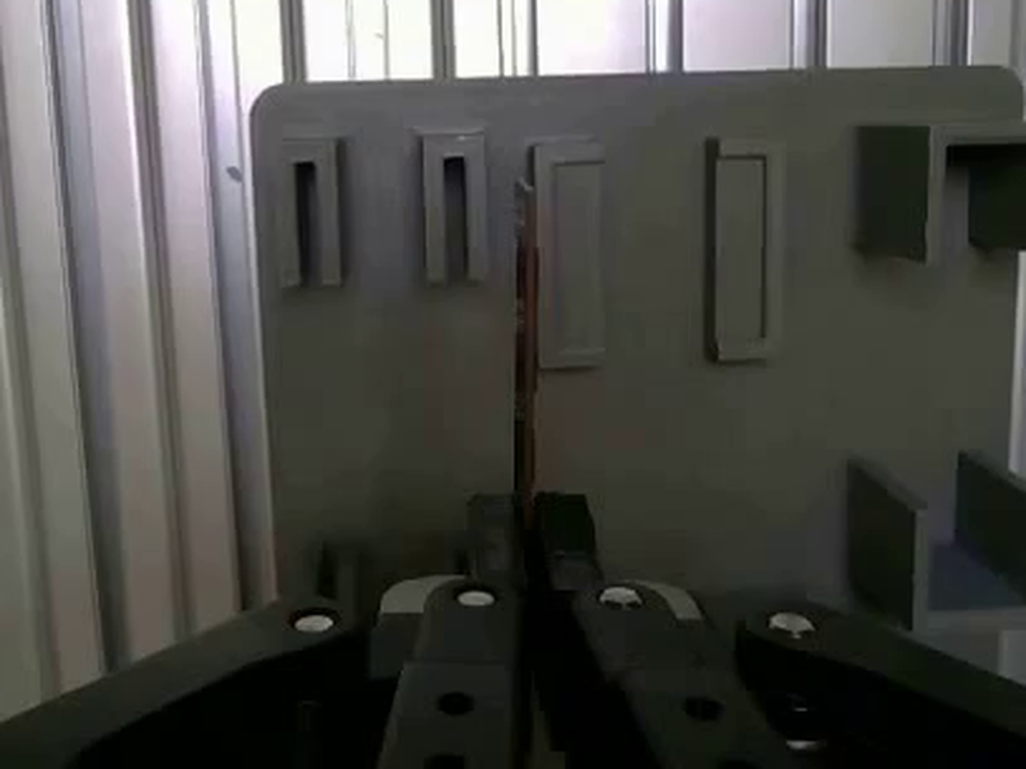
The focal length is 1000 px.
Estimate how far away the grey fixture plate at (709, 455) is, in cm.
27.5
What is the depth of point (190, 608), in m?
0.282
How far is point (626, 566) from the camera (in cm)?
27.6
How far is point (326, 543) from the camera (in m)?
0.271
